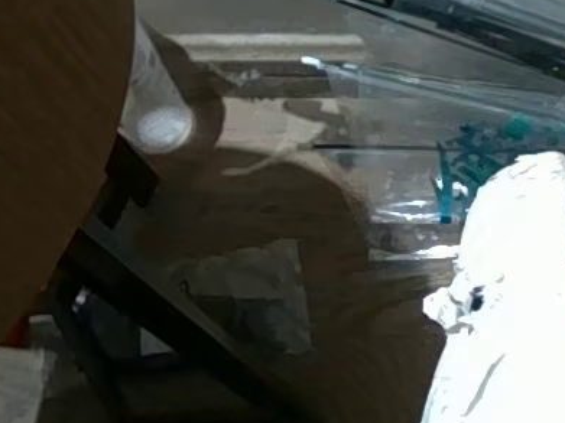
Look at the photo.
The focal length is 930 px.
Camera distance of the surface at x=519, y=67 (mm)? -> approximately 661 mm
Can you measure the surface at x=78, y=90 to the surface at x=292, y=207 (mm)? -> approximately 504 mm
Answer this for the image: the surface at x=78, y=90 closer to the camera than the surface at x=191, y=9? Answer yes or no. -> yes
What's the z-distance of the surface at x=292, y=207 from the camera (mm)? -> approximately 845 mm
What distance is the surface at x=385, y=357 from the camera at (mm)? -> approximately 764 mm
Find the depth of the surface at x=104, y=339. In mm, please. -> approximately 825 mm
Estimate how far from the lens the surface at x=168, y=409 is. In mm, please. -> approximately 781 mm
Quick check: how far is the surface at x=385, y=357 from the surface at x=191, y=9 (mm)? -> approximately 340 mm
